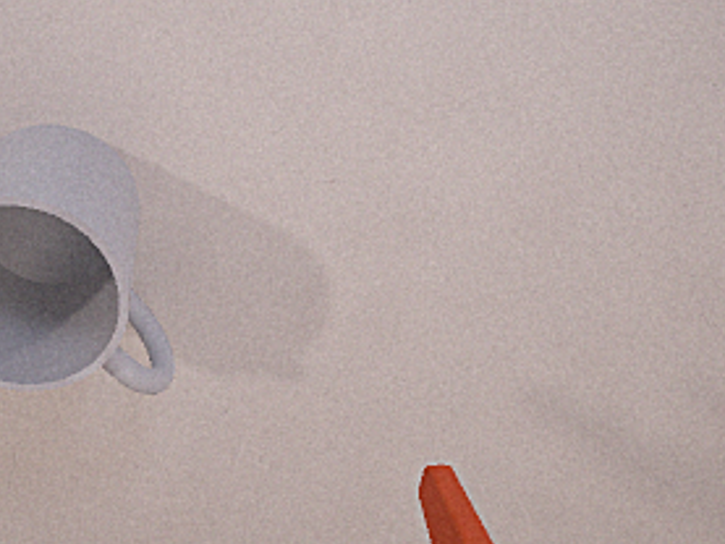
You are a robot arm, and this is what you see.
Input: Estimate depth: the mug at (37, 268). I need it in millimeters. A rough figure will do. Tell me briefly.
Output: 289mm or so.
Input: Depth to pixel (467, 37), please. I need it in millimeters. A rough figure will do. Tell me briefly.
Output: Close to 289mm.
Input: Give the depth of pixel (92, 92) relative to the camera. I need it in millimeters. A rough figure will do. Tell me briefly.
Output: Close to 265mm.
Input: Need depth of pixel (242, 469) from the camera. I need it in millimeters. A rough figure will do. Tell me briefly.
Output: About 370mm from the camera.
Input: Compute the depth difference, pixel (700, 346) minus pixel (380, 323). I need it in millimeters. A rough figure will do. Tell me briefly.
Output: by 55mm
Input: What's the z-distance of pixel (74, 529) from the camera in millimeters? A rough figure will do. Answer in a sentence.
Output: Its depth is about 369mm.
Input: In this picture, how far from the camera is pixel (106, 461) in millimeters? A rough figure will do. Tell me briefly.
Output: Looks like 350mm.
